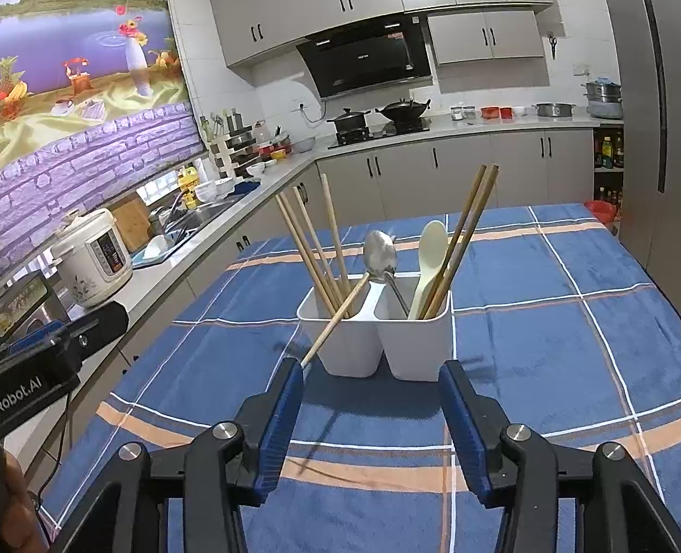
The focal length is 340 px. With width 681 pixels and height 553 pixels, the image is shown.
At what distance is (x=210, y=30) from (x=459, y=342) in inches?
104.72

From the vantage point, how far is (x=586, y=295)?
1.168 feet

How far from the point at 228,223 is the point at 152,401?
3.118 feet

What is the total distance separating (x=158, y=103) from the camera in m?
1.478

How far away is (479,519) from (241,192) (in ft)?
5.511

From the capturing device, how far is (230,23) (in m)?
1.897

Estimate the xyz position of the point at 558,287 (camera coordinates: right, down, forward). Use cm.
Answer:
(29.5, 1.4, 38.6)

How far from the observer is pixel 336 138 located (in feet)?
8.249

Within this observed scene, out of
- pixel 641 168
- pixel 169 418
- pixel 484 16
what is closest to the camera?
pixel 169 418

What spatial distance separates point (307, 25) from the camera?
1840 mm

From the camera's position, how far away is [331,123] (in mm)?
2527

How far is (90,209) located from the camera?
1116mm

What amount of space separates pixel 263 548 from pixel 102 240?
1005 millimetres

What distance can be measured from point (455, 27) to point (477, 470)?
2491mm

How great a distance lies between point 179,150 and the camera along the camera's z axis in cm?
167.8

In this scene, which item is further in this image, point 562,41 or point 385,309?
point 562,41

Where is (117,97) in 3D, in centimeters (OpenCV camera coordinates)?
(-110.5, -85.5, 118.9)

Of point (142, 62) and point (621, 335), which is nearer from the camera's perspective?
point (621, 335)

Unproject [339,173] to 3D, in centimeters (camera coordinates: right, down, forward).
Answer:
(-1.1, -70.3, 222.0)

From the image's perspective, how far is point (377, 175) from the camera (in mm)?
2169

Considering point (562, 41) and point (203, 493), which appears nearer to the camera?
point (203, 493)

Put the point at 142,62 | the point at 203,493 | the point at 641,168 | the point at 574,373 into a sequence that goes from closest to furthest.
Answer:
the point at 203,493
the point at 574,373
the point at 641,168
the point at 142,62

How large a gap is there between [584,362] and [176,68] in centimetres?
226.2
